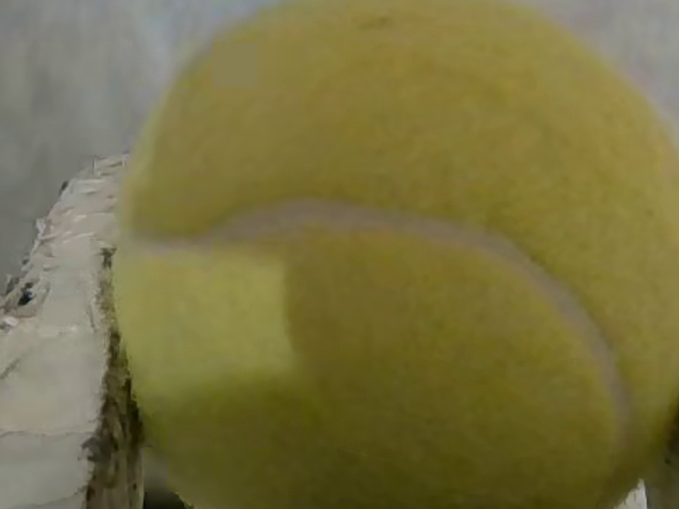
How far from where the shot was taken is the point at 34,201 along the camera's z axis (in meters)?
0.45

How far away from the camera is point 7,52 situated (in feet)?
1.34

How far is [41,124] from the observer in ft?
1.41

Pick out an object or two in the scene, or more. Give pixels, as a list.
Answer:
- yellow-green tennis ball (406, 291)

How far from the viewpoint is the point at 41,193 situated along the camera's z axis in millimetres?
450
